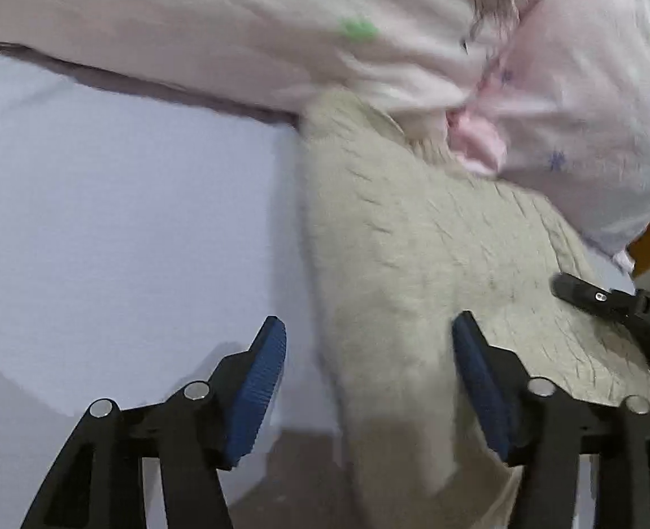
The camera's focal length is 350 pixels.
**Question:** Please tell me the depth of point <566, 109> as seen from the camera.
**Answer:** Close to 24 cm.

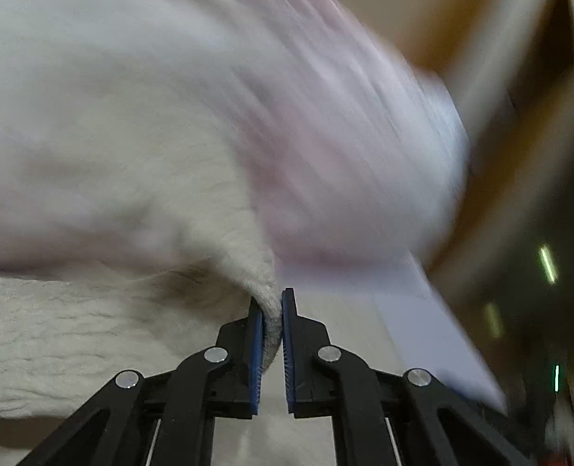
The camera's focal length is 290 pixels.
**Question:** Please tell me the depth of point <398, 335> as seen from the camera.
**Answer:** Close to 39 cm.

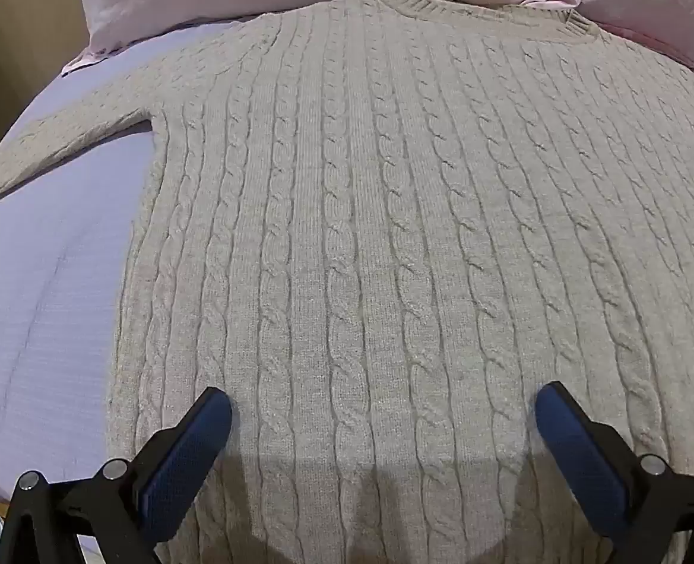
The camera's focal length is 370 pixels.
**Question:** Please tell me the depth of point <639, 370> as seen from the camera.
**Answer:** Close to 9 cm.

